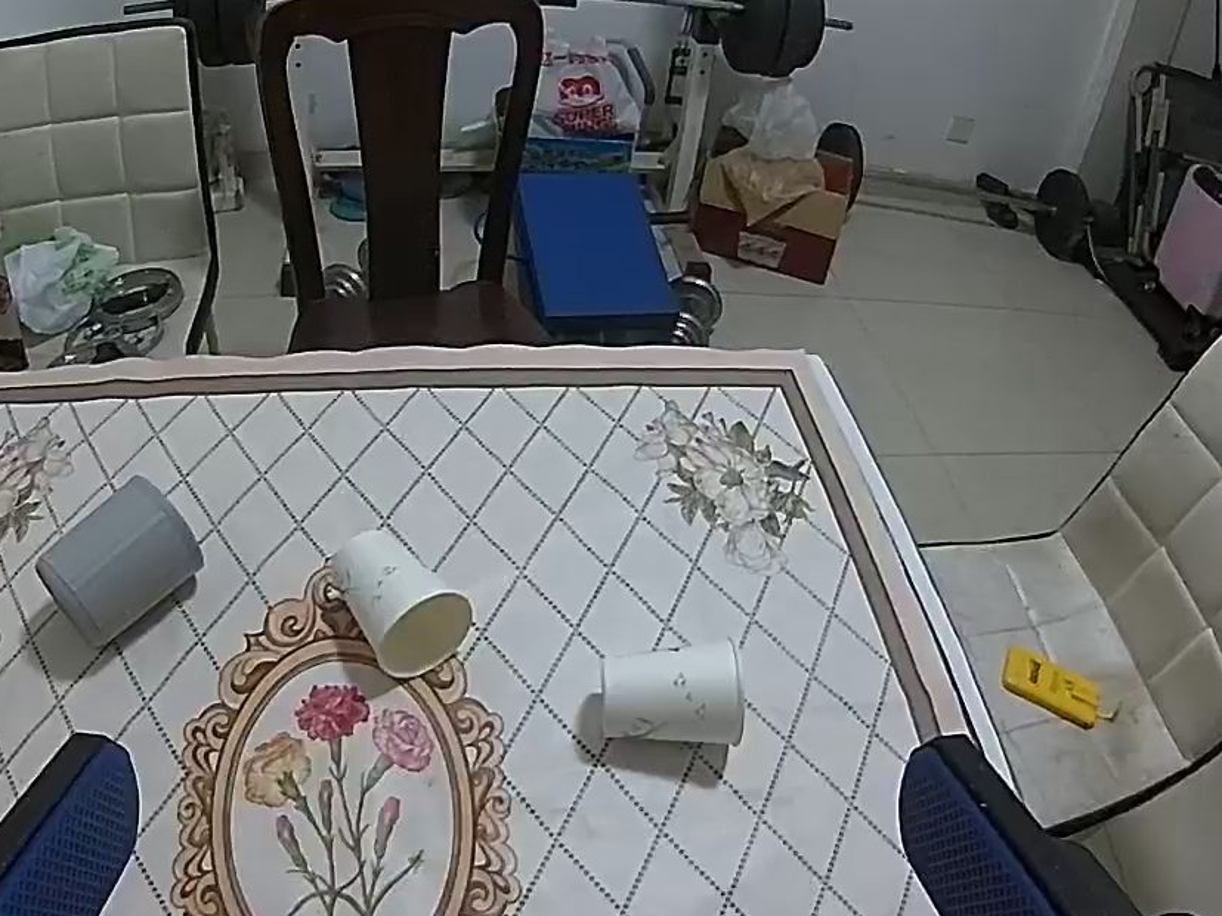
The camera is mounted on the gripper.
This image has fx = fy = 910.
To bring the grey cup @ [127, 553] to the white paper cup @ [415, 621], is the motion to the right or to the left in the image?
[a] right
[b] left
a
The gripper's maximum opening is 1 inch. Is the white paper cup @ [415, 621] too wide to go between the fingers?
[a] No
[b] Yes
b
